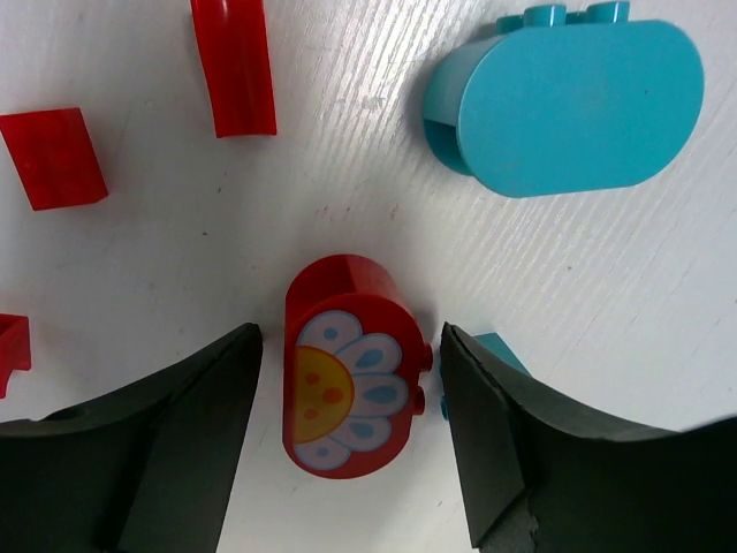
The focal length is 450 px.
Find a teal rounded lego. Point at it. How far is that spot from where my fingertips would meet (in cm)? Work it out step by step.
Where the fingertips would meet: pixel (349, 333), depth ≈ 14.9 cm
Teal rounded lego: pixel (582, 100), depth ≈ 10.5 cm
Forward = object depth − fingertip depth = 10.5 − 14.9 = -4.4 cm
Right of the fingertips ≈ 5.6 cm
Down from the fingertips ≈ -5.9 cm
Straight-line distance = √(forward² + right² + down²) = √((-4.4)² + 5.6² + (-5.9)²) = 9.2 cm
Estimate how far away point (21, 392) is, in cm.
14.6
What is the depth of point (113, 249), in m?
0.133
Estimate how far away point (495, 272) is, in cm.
15.5
